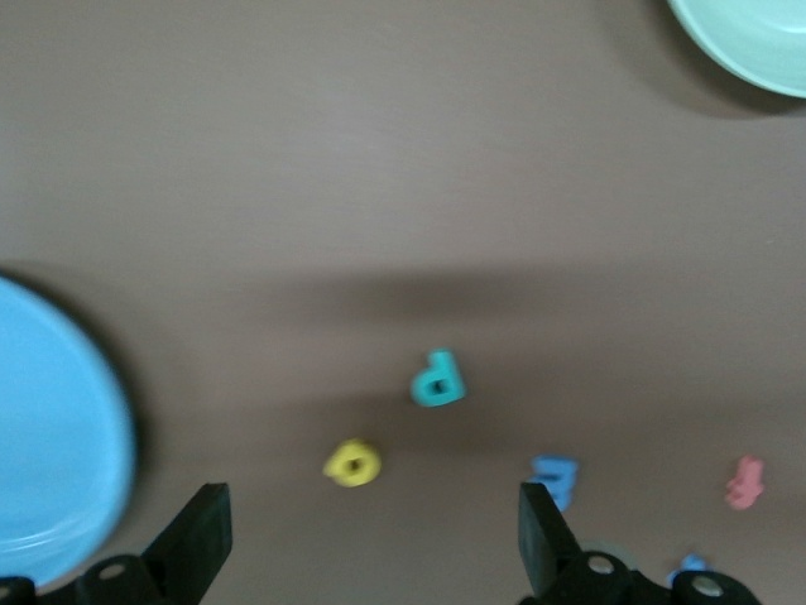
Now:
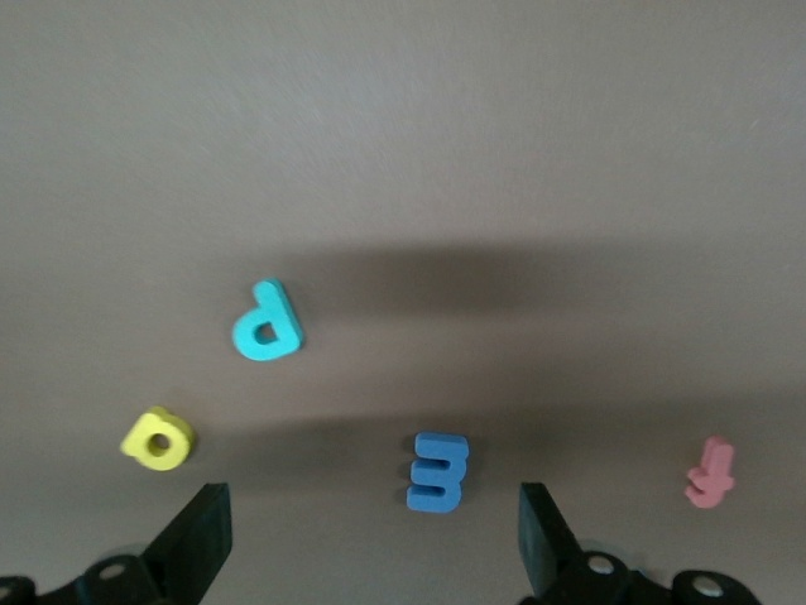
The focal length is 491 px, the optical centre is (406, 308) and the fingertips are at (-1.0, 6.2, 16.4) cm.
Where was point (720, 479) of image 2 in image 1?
[753, 486]
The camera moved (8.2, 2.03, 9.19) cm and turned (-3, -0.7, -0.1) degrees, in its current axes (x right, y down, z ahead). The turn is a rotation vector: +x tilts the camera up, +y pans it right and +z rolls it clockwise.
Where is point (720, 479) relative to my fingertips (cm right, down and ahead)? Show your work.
Match in image 1: (753, 486)
Lens distortion: small
Corrected for the turn = (753, 486) rotated by (3, 0.7, 0.1) degrees = (756, 459)
Disparity in x = 756 − 720 = 36 px
Pixels from centre = 756 − 406 = 350 px
Depth = (focal length × move right − pixels from centre × move ahead) / disparity = (491 × 8.2 − 350 × 9.19) / 36 = (4026.2 − 3216.5) / 36 = 809.7 / 36 = 22.5 cm
Right of the camera ≈ 14.6 cm
Down from the camera ≈ 7.9 cm
Offset = (right, down, depth) − fingertips = (14.6, 7.9, 22.5) − (-1.0, 6.2, 16.4) = (15.6, 1.7, 6.1) cm
Between the fingers? no
